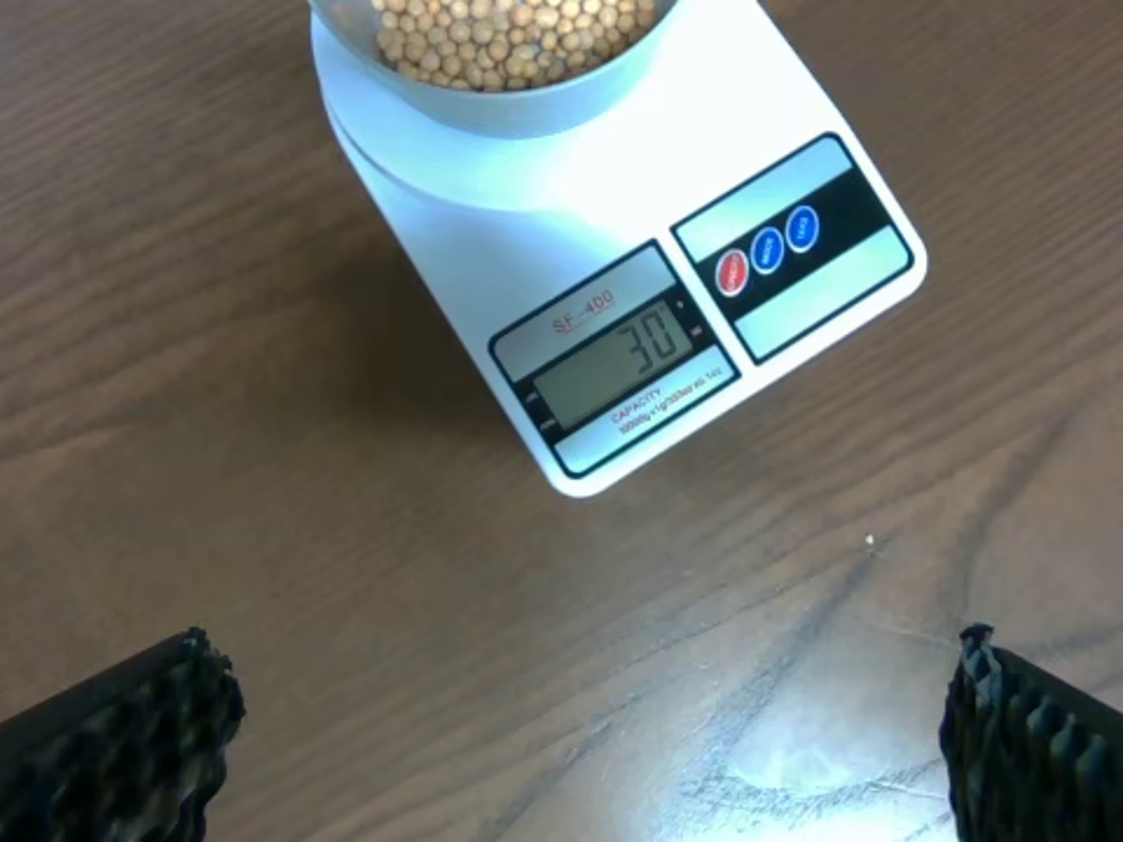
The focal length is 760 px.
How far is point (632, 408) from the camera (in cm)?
25.4
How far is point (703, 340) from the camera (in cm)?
25.6
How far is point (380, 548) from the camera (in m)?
0.265
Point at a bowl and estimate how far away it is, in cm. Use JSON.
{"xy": [534, 113], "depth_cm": 21.8}
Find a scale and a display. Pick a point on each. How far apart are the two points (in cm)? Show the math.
Scale: at (653, 249), depth ~ 25.6 cm
Display: at (644, 342), depth ~ 25.5 cm
Offset in the image plane ~ 3.2 cm
Depth offset = 25.6 - 25.5 = 0.1 cm
Straight-line distance = sqrt(offset in the image plane**2 + depth offset**2) = sqrt(3.2**2 + 0.1**2) = 3.2 cm
